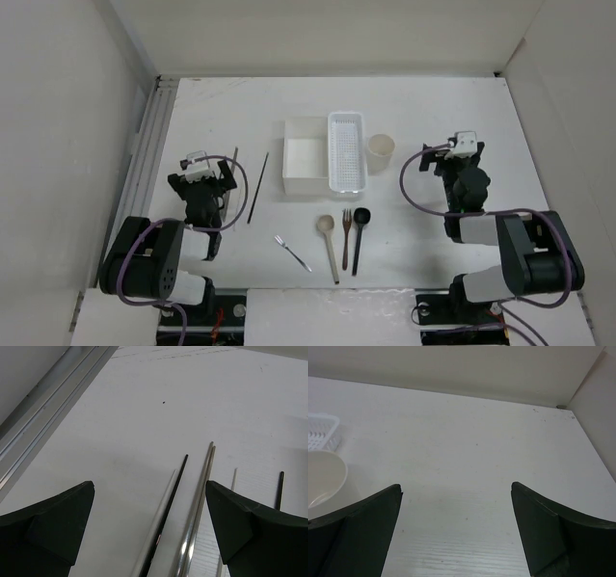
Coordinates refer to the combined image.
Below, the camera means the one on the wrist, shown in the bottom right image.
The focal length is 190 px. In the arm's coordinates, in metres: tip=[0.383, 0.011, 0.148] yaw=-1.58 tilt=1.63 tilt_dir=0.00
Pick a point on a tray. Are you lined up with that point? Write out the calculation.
Tray: at (322, 430)
Where the gripper would land if lowered straight down: (447, 544)
Offset right in the picture ≈ -0.218 m
Offset up in the picture ≈ 0.168 m
Picture right, in the arm's axes = (cos(yaw), sin(yaw)) = (cos(-1.58), sin(-1.58)) = (-0.009, -1.000)
Picture up, in the arm's axes = (-sin(yaw), cos(yaw)) = (1.000, -0.009)
Move = offset right × picture right + offset up × picture up = -0.218 × (-0.009, -1.000) + 0.168 × (1.000, -0.009) = (0.170, 0.216) m
Target = tip + move = (0.383, 0.011) + (0.170, 0.216) = (0.553, 0.227) m
Distance to move = √(0.170² + 0.216²) = 0.275 m
Lined up (within 0.02 m)? 0.275 ≥ 0.02, so no
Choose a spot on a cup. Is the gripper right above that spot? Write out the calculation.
Cup: at (322, 479)
Where the gripper would land if lowered straight down: (447, 544)
Offset right in the picture ≈ -0.163 m
Offset up in the picture ≈ 0.062 m
Picture right, in the arm's axes = (cos(yaw), sin(yaw)) = (cos(-1.58), sin(-1.58)) = (-0.009, -1.000)
Picture up, in the arm's axes = (-sin(yaw), cos(yaw)) = (1.000, -0.009)
Move = offset right × picture right + offset up × picture up = -0.163 × (-0.009, -1.000) + 0.062 × (1.000, -0.009) = (0.063, 0.162) m
Target = tip + move = (0.383, 0.011) + (0.063, 0.162) = (0.446, 0.173) m
Distance to move = √(0.063² + 0.162²) = 0.174 m
Lined up (within 0.02 m)? 0.174 ≥ 0.02, so no
